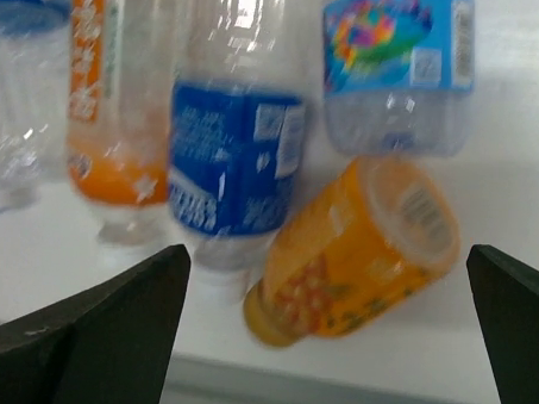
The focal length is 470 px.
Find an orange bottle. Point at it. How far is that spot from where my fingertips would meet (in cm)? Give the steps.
Where the fingertips would meet: at (326, 257), depth ≈ 14.9 cm
Orange bottle: at (376, 238), depth ≈ 17.9 cm
Forward = object depth - fingertip depth = 17.9 - 14.9 = 3.0 cm
Right of the fingertips ≈ 1.9 cm
Down from the fingertips ≈ -0.2 cm
Distance = √(forward² + right² + down²) = √(3.0² + 1.9² + (-0.2)²) = 3.6 cm
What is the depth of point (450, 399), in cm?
25.7
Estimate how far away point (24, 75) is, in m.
0.313
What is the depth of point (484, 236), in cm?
23.5
